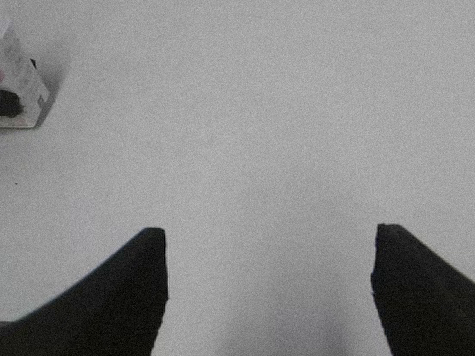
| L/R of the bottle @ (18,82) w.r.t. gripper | Left |
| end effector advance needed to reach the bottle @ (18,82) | 0.302 m |
